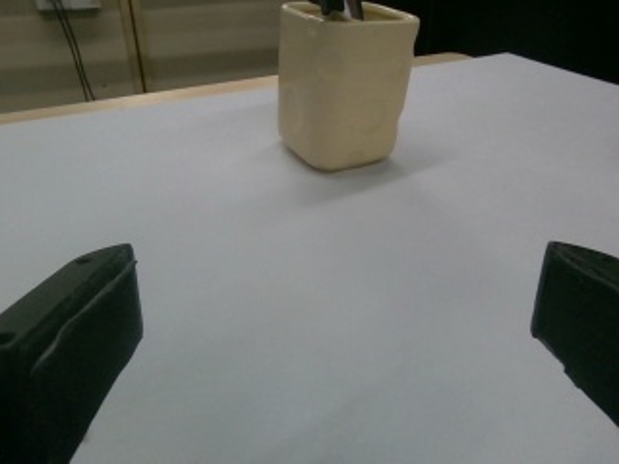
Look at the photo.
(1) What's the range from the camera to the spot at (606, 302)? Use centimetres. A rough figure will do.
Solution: Approximately 8 cm.
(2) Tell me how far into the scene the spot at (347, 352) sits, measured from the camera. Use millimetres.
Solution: Close to 196 mm.
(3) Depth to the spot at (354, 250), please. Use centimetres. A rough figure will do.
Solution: Close to 26 cm.
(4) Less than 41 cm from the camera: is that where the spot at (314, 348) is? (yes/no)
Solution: Yes
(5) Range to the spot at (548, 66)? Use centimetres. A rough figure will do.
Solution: Somewhere near 62 cm.
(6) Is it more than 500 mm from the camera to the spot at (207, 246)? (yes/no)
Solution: No
